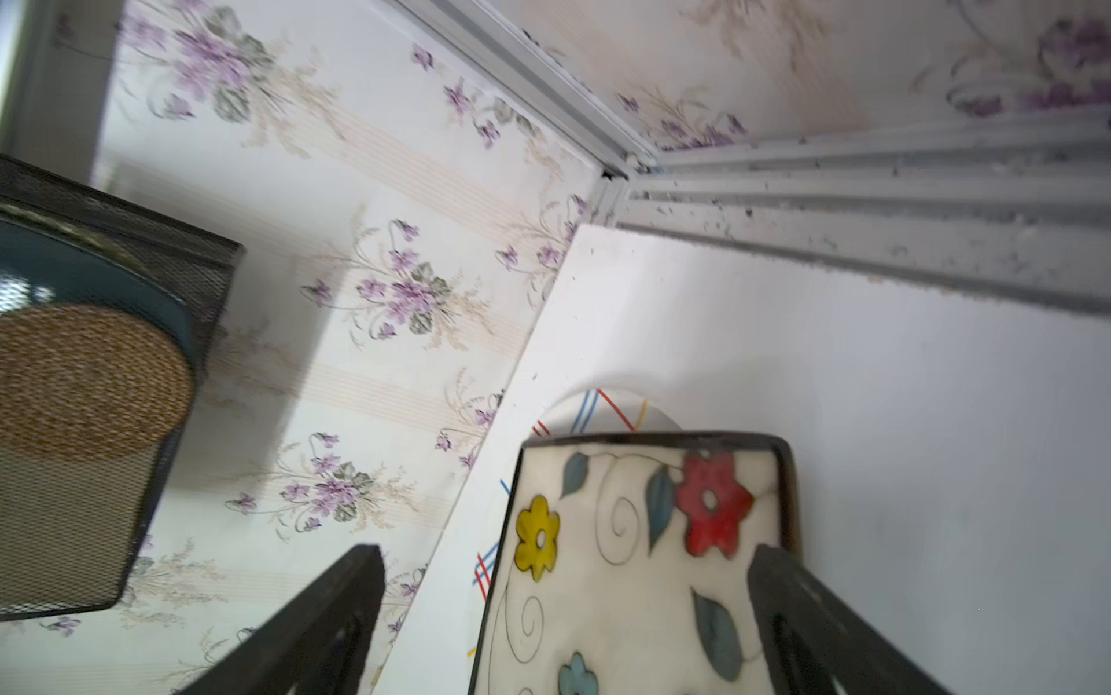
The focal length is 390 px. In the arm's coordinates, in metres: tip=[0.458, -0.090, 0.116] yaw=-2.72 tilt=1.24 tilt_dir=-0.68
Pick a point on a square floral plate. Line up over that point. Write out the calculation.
Square floral plate: at (637, 542)
Where the gripper would land: (793, 581)
Offset right in the picture ≈ -0.060 m
Offset up in the picture ≈ 0.016 m
Picture right, in the arm's axes = (cos(yaw), sin(yaw)) = (cos(-2.72), sin(-2.72)) = (-0.912, -0.409)
Picture up, in the arm's axes = (-sin(yaw), cos(yaw)) = (0.409, -0.912)
Move = offset right · picture right + offset up · picture up = -0.060 · (-0.912, -0.409) + 0.016 · (0.409, -0.912) = (0.061, 0.010) m
Goal = tip + move = (0.458, -0.090) + (0.061, 0.010) = (0.519, -0.080) m
Length of the move = √(0.061² + 0.010²) = 0.062 m
Lined up before the move (within 0.02 m)? 0.062 ≥ 0.02, so no
